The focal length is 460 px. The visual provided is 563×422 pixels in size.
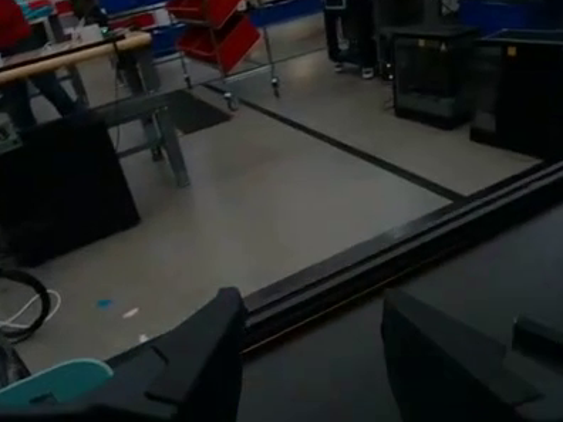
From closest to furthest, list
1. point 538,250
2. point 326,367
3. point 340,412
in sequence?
1. point 340,412
2. point 326,367
3. point 538,250

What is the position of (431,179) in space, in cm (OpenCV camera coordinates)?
(70.1, -14.6, 219.3)

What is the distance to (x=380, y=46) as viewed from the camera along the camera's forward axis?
11.476 ft

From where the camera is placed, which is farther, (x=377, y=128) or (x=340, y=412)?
(x=377, y=128)

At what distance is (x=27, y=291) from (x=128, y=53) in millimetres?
1181

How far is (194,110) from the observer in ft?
12.54

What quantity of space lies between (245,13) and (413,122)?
159.3cm

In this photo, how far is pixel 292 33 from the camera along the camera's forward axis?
176.21 inches

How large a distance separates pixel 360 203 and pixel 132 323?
1106mm

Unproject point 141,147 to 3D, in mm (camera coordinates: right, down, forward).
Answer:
(-894, -407, 2920)

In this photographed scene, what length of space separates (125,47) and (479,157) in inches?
69.78

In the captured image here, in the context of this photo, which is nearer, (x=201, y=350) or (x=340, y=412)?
(x=201, y=350)

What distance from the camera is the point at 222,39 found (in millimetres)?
3521

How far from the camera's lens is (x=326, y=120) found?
10.294 ft

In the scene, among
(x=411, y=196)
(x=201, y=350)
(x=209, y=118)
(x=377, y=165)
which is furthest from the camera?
(x=209, y=118)

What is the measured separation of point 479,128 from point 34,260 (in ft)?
7.66

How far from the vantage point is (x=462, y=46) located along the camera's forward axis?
98.15 inches

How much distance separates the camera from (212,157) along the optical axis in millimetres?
2918

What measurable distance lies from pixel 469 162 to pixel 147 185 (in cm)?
176.8

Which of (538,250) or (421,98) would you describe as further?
(421,98)

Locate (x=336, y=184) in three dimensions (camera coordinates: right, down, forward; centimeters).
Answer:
(27.1, -13.4, 232.4)

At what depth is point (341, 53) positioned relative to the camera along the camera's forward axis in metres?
4.04

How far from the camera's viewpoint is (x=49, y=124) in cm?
205.5
